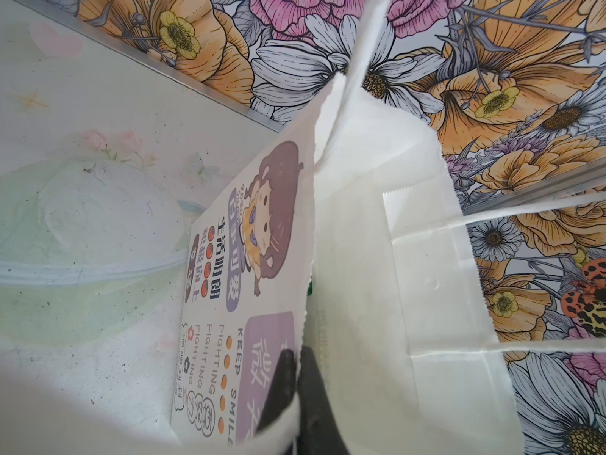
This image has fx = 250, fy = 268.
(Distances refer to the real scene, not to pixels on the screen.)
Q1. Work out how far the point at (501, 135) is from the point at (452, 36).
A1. about 0.261 m

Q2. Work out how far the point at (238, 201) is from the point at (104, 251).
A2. about 0.209 m

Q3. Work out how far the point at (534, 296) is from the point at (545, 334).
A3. about 0.080 m

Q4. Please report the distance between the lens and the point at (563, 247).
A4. about 0.614 m

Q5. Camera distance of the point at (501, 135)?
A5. about 0.523 m

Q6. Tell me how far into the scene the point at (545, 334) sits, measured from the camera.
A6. about 0.608 m

